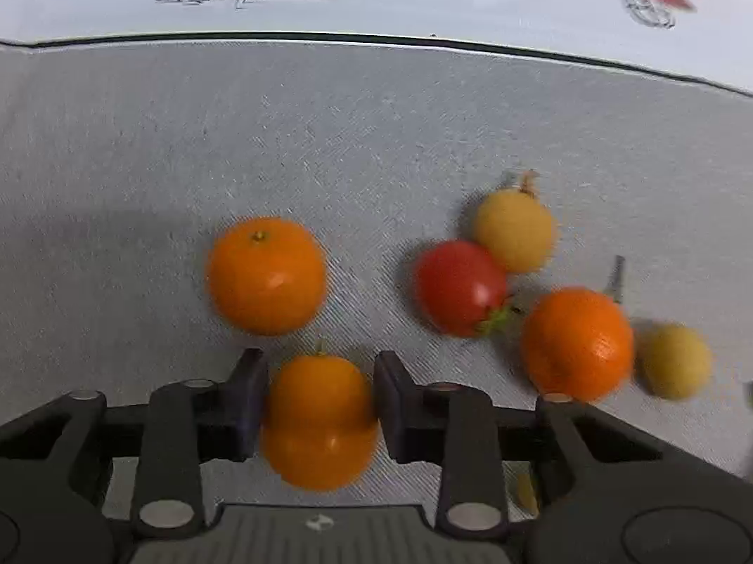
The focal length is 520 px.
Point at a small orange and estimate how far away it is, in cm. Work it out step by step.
Location: (265, 271)
Edges: (207, 276), (325, 276)
Span in pixels = 325 - 207 = 118 px
Physical span ~ 3.9 cm
Depth = focal length * physical span / span in pixels = 520 * 3.9 / 118 = 17.2 cm
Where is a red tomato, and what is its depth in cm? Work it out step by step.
Location: (460, 281)
Edges: (461, 240), (461, 336)
Span in pixels = 336 - 240 = 96 px
Physical span ~ 3.3 cm
Depth = focal length * physical span / span in pixels = 520 * 3.3 / 96 = 17.9 cm
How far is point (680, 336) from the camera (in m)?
0.155
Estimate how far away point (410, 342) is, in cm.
17.6
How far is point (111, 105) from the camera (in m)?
0.214
